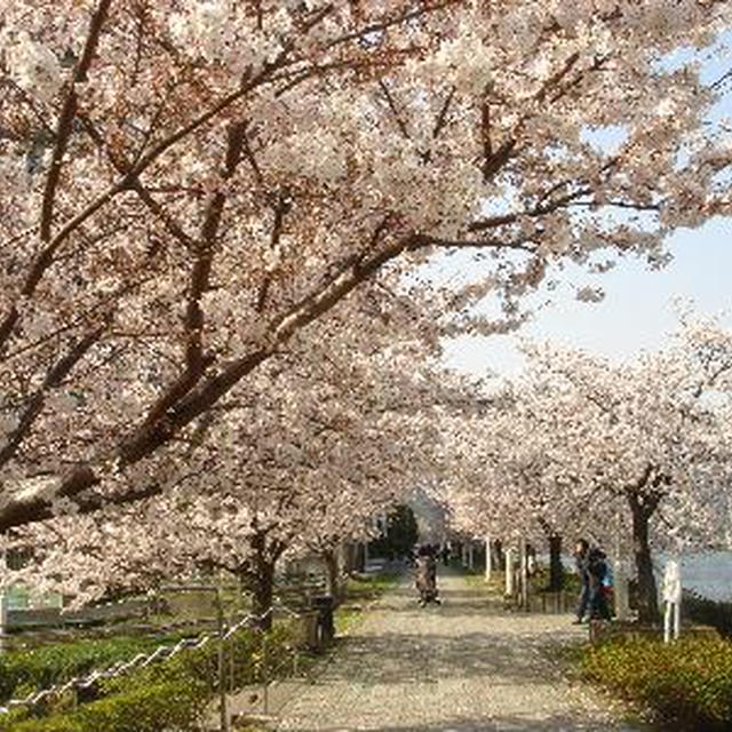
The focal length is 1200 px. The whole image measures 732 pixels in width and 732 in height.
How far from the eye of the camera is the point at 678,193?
27.5ft

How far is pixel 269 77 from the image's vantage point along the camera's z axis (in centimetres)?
675

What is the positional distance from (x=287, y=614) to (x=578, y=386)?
894cm

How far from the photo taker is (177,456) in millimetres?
10078

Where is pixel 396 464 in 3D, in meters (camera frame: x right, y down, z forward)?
(0.42, 1.36, 16.47)

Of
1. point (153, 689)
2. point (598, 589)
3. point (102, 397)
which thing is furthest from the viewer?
point (598, 589)

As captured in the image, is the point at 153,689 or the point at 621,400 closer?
the point at 153,689

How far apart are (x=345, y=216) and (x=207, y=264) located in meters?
1.01

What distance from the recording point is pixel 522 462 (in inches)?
1331

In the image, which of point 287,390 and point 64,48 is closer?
point 64,48

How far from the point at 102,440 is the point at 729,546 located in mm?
26063

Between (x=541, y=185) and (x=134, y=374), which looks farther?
(x=134, y=374)

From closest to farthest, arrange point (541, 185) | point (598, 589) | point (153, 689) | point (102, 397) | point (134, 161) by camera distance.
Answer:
point (134, 161), point (541, 185), point (102, 397), point (153, 689), point (598, 589)

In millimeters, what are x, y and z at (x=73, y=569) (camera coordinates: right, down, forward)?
(-5170, 3591, 21203)

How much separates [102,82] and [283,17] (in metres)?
1.72

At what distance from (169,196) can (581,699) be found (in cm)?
1074

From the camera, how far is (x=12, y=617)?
29047 mm

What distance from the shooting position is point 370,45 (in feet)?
25.5

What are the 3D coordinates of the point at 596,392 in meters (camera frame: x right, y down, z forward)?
(5.25, 0.61, 27.30)

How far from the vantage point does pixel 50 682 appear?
2081 cm

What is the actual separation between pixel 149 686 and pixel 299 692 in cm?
344

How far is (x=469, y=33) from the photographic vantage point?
6715 millimetres

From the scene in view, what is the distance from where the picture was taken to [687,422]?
25.5m
